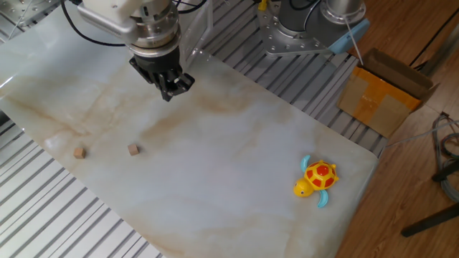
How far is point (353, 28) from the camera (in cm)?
84.1
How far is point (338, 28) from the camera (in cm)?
84.3
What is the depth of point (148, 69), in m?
0.532
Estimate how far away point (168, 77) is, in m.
0.576
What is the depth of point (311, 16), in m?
0.898
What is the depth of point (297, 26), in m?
0.970
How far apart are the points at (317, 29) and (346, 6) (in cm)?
12.1
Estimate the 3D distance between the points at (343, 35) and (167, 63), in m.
0.529
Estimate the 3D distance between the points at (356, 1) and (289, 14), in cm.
22.0
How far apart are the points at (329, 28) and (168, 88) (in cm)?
48.1
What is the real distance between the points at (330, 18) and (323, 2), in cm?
5.2
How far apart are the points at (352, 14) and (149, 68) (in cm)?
54.3
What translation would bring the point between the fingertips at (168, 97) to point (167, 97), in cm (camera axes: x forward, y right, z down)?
-2.2, 0.1, 0.2
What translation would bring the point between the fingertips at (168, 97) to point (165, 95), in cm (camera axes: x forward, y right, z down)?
-2.4, -0.3, -0.1
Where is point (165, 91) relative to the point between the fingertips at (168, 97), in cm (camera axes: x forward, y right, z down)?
-4.3, 0.1, -0.7
